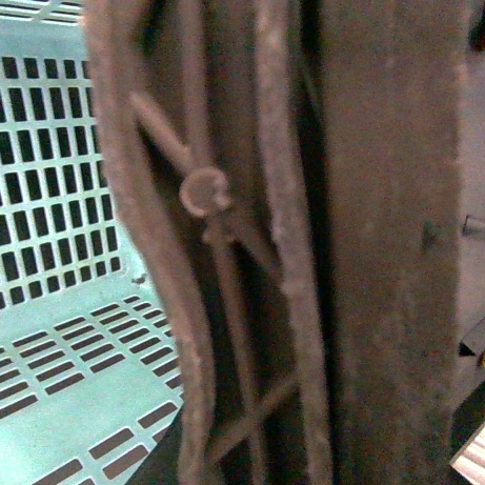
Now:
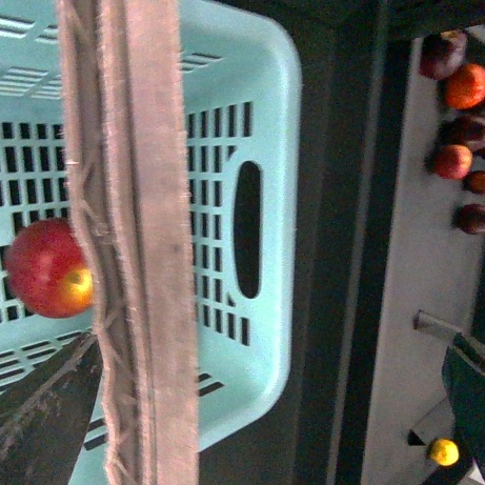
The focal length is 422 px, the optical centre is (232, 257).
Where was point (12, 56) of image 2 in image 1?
out of view
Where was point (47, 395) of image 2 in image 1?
on the gripper
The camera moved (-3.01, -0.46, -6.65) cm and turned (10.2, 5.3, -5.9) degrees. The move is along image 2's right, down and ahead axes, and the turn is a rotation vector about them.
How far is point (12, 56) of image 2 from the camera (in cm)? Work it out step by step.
In image 1: out of view, so can't triangulate
Depth ≈ 24.4 cm
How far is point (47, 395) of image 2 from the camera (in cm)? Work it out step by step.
In image 1: it moves with the camera, so can't triangulate
Depth ≈ 7.4 cm
